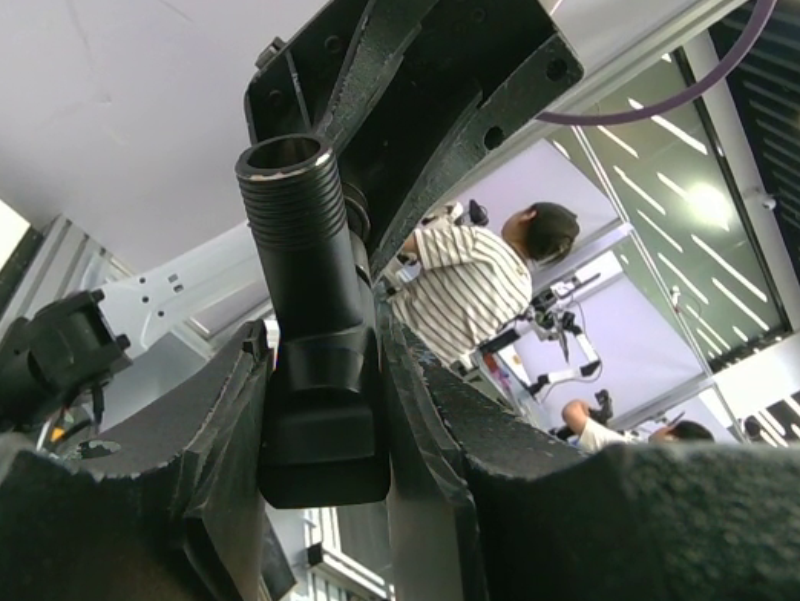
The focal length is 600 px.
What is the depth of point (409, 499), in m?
0.080
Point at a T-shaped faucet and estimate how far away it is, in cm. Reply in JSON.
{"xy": [301, 239], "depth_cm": 12.9}
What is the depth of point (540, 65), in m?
0.218
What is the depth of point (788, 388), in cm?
438.4
